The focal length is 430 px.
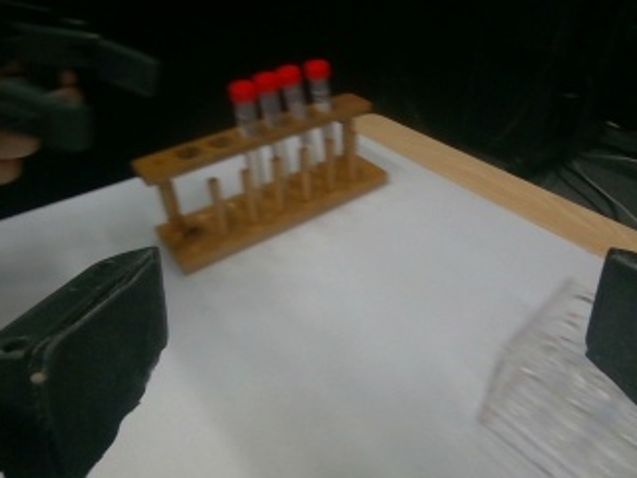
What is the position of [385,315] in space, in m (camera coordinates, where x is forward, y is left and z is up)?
(0.335, -0.052, -0.059)

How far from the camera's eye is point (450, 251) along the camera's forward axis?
389mm

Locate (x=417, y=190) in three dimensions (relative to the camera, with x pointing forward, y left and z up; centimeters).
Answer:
(47.1, -10.8, 5.3)

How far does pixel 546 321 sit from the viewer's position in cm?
23.4

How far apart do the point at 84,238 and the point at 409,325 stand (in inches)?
12.60

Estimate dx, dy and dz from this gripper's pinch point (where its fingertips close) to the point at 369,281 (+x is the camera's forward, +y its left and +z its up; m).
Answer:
(0.253, -0.031, -0.030)

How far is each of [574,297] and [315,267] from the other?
20.3 centimetres

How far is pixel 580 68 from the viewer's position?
133.2 centimetres

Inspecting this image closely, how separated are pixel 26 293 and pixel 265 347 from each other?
0.704 feet

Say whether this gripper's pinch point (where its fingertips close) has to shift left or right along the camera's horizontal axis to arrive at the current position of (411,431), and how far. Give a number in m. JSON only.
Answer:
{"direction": "right", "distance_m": 0.044}

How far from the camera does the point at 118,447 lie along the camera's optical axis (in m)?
0.263

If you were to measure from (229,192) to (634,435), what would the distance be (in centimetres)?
40.2

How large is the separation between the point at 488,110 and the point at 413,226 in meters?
1.226

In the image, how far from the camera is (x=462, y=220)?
1.395 feet

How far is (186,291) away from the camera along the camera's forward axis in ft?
1.196

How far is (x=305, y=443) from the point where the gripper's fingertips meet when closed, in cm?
19.0

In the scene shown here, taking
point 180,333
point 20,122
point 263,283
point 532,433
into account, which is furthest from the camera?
point 263,283

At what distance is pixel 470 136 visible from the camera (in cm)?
154.0

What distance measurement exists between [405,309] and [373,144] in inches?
11.16

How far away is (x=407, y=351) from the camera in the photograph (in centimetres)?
30.9

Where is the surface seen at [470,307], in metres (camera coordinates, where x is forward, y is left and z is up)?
(0.338, -0.120, -0.054)

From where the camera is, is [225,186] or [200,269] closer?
[200,269]

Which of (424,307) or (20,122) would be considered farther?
(424,307)

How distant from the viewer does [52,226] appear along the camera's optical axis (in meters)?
0.444

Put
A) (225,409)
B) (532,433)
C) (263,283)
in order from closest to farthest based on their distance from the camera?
(532,433), (225,409), (263,283)

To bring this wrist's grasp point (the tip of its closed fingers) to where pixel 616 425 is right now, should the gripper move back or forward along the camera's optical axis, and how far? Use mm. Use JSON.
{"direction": "forward", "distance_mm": 79}
